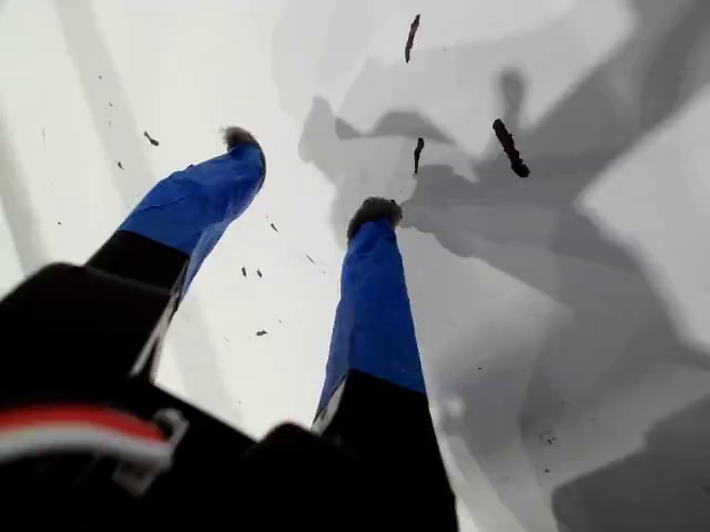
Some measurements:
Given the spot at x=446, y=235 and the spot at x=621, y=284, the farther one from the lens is the spot at x=446, y=235.
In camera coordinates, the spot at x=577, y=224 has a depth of 0.134 m.
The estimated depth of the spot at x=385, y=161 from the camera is 0.159 m.
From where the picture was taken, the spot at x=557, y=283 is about 0.143 m away.
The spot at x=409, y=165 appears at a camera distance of 0.155 m.
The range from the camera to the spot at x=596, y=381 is 0.146 m.
